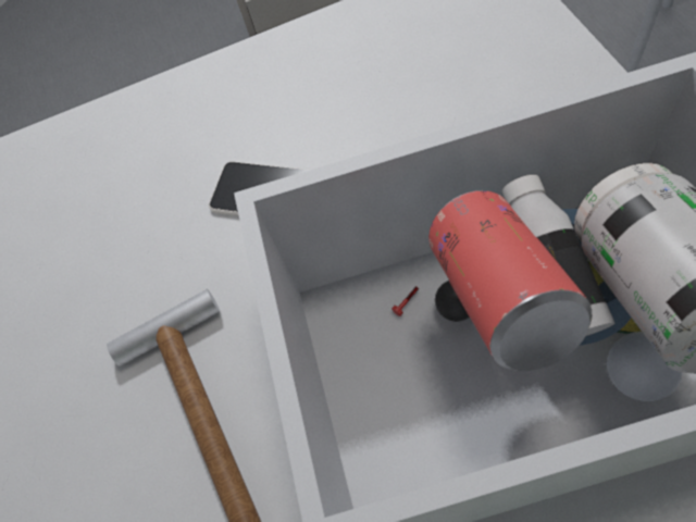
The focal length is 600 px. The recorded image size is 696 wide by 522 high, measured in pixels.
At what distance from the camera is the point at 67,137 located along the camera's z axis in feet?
2.51

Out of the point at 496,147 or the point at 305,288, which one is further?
the point at 305,288

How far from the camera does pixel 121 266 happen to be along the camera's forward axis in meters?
0.66

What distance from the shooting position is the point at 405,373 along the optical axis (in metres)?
0.56

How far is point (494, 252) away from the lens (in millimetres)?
382

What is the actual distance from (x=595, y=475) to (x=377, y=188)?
26.8 centimetres

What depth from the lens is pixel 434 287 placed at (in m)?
0.59

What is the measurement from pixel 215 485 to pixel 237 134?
40.5cm

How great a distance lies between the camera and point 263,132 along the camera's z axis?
722mm

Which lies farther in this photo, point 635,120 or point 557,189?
point 557,189

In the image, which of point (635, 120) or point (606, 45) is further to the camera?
point (606, 45)

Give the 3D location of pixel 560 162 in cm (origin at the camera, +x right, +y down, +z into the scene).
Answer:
(18.7, -8.7, 53.1)

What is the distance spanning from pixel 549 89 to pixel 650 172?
304 mm

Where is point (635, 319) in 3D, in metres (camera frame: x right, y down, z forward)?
(0.188, 0.038, 0.393)

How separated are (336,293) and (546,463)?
299 mm

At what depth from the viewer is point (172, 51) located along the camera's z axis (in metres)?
2.00

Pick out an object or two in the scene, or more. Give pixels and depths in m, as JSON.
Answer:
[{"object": "jar", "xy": [647, 253], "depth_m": 0.378}, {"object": "ball", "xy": [641, 369], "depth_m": 0.476}, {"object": "hammer", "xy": [191, 395], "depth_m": 0.552}, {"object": "can", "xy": [508, 283], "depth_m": 0.361}]

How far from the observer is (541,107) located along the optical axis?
18.40 inches
